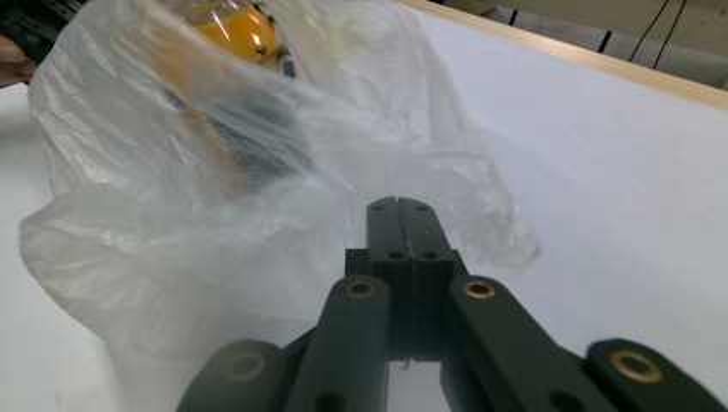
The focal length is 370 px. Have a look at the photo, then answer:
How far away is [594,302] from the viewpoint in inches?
7.75

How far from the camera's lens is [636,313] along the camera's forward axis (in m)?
0.19

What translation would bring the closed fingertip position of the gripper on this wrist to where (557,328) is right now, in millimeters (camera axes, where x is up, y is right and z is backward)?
(-57, 91, -78)

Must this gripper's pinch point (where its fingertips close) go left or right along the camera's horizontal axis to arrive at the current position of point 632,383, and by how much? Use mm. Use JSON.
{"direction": "right", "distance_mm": 28}

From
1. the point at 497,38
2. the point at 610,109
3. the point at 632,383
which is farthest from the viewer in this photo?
the point at 497,38

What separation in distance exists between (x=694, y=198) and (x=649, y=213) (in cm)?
3.3

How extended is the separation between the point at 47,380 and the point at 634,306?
1.029 ft

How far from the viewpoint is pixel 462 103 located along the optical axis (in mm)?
329

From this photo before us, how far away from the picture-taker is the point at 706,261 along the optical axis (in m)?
0.20

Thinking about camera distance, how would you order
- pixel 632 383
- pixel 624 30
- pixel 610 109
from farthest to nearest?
pixel 624 30, pixel 610 109, pixel 632 383

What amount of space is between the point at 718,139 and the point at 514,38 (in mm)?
243

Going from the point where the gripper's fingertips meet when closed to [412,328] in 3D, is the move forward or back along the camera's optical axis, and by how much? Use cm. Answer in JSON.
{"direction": "back", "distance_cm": 3.0}

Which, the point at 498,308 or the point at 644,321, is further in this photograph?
the point at 644,321

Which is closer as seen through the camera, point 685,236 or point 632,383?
point 632,383

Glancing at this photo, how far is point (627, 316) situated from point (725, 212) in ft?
0.34

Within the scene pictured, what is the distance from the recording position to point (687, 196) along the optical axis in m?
0.24

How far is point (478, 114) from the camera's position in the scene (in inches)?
12.54

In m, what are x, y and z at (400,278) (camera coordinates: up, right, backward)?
(-0.016, 0.008, -0.082)

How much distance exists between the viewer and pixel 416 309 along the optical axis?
82 mm

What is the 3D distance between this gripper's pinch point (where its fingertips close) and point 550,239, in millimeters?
155

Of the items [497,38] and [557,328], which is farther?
[497,38]

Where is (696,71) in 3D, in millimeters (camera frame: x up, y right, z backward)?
(433, 1073, -1196)

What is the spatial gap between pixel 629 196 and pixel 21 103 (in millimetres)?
618

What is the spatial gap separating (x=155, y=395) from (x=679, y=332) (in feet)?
0.86

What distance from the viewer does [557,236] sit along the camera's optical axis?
22.7cm

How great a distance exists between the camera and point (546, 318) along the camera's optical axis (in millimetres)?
195

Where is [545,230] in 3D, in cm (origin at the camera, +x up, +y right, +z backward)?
(-1.6, 11.3, -23.1)
